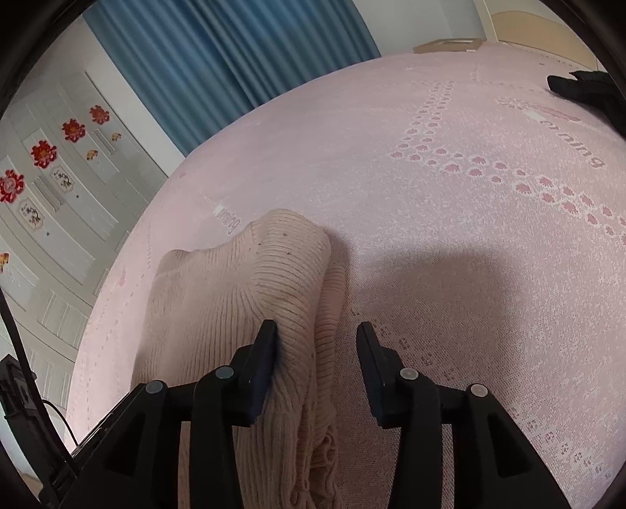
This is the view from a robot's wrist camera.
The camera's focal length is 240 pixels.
Question: Estimate, in the real 3D scene, the distance from the point at (474, 259) to the point at (321, 244).
A. 11.1 centimetres
B. 19.1 centimetres
C. 6.4 centimetres
Answer: A

Question: Is the point at (290, 304) nearer to the camera than the point at (397, 389), or the other way round?
A. the point at (290, 304)
B. the point at (397, 389)
Answer: B

Question: How far does the camera sit from the point at (321, 244)?
A. 16.8 centimetres
B. 35.1 centimetres
Answer: A

Question: What's the depth of the point at (390, 128) in this frame?
A. 175.7 centimetres
B. 30.8 centimetres
C. 55.0 centimetres
D. 98.3 centimetres
Answer: B

Question: camera to the point at (473, 135) distance pls
A. 22.2 centimetres
B. 33.6 centimetres
Answer: A

Question: Tell me how far into the scene the point at (435, 166) sits, measured from the camera.
A. 11.0 centimetres
B. 21.7 centimetres
Answer: B

Question: If you stretched a string from the point at (435, 166) straight to the point at (473, 135), how long would it be?
A. 9.1 centimetres
B. 4.6 centimetres
C. 18.3 centimetres
Answer: A

Question: The point at (390, 128) and the point at (290, 304): distance?
A. 60.1 centimetres
B. 226.0 centimetres
C. 31.0 centimetres
D. 116.6 centimetres
Answer: C

